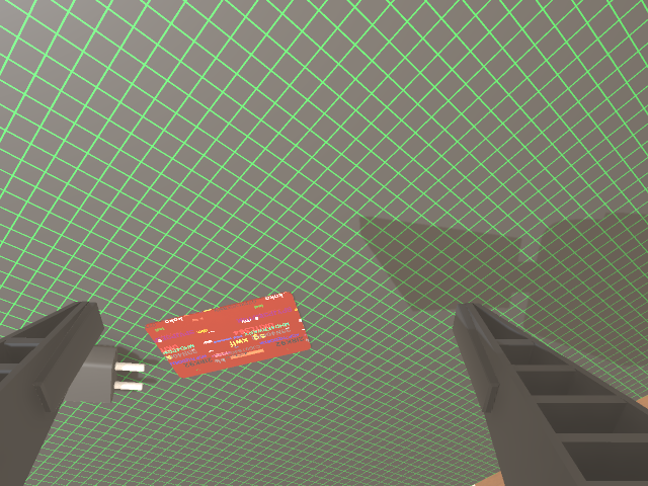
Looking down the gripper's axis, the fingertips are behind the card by 120 mm.
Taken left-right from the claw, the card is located 43 mm to the left.
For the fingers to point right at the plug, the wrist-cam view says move down.
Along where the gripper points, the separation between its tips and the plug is 99 mm.
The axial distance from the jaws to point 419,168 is 115 mm.
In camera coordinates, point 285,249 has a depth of 241 mm.
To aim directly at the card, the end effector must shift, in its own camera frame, down.
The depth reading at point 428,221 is 241 mm.
